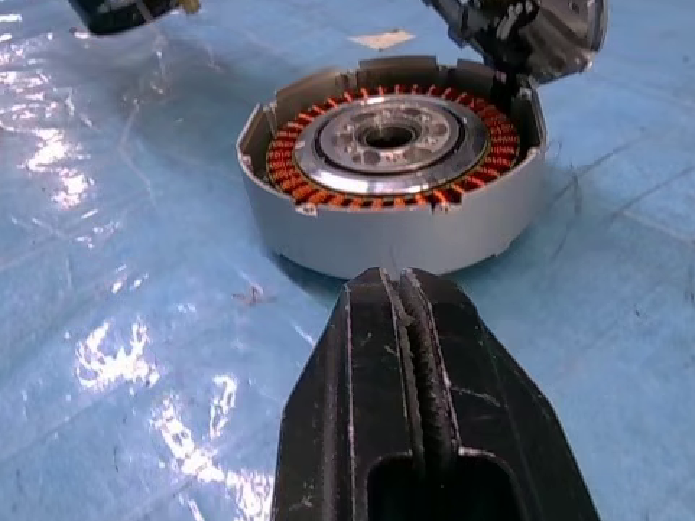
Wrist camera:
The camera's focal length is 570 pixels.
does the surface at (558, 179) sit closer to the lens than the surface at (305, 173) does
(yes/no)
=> no
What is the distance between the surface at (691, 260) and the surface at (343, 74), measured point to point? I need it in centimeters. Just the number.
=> 12.4
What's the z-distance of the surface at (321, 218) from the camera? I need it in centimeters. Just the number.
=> 14.7
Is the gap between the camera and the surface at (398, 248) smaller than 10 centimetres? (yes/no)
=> no
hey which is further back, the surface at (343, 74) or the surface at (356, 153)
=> surface at (343, 74)
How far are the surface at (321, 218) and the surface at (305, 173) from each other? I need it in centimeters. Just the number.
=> 2.5
